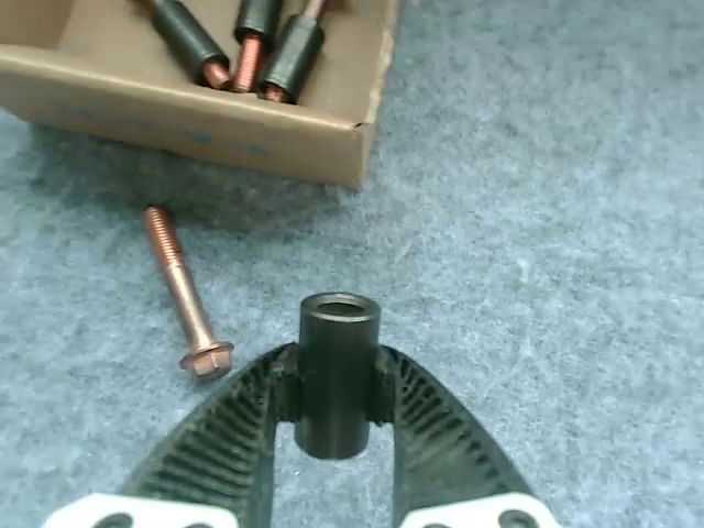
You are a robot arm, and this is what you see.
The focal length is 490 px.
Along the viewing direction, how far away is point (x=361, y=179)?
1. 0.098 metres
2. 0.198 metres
2. 0.198 metres

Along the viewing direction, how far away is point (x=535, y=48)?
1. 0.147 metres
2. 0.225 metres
2. 0.225 metres

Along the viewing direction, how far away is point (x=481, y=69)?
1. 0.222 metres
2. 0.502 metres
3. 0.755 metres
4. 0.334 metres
1. 0.222 metres

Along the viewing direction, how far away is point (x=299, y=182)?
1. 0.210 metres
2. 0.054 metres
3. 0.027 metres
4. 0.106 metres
1. 0.210 metres

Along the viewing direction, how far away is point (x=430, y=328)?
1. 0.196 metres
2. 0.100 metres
1. 0.196 metres

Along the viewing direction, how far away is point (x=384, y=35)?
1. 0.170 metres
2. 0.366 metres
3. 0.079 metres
1. 0.170 metres

